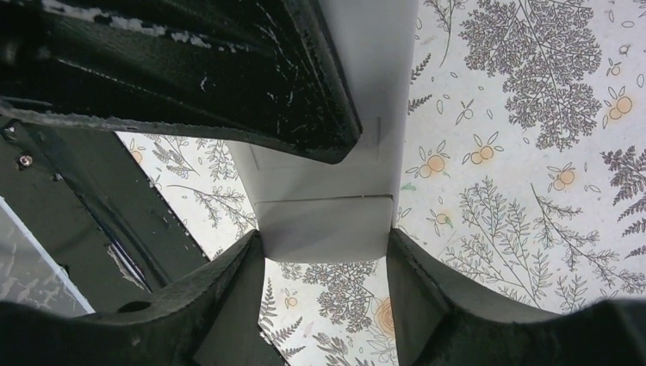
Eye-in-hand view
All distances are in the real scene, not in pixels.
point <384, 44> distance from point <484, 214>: 8.9 inches
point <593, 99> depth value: 10.1 inches
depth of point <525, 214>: 10.9 inches
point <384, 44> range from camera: 3.4 inches
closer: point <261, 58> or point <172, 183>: Point <261, 58>
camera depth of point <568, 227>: 10.8 inches
